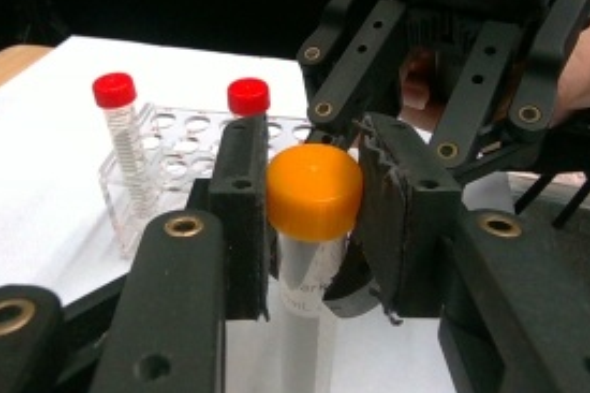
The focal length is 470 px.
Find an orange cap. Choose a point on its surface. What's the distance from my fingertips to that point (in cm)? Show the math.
Where the fingertips would meet: at (309, 169), depth ≈ 11.4 cm
Orange cap: at (312, 170), depth ≈ 9.0 cm
Forward = object depth - fingertip depth = 9.0 - 11.4 = -2.4 cm
Right of the fingertips ≈ -0.1 cm
Down from the fingertips ≈ -0.1 cm
Straight-line distance = √(forward² + right² + down²) = √((-2.4)² + (-0.1)² + (-0.1)²) = 2.4 cm
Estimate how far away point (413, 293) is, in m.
0.078
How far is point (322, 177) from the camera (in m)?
0.089
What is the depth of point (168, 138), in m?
0.297
